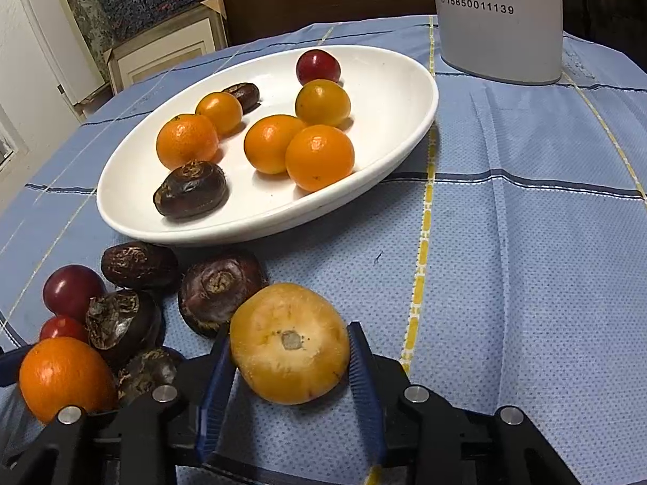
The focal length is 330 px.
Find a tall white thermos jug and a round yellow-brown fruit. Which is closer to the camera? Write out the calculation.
Tall white thermos jug: at (499, 6), depth ≈ 17.7 cm
Round yellow-brown fruit: at (288, 337), depth ≈ 10.1 cm
Comparison: 10.1 < 17.7
Answer: round yellow-brown fruit
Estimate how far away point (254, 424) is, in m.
0.115
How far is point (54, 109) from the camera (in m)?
1.041
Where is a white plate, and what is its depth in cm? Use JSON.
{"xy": [392, 91], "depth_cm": 22.0}
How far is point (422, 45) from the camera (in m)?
0.313
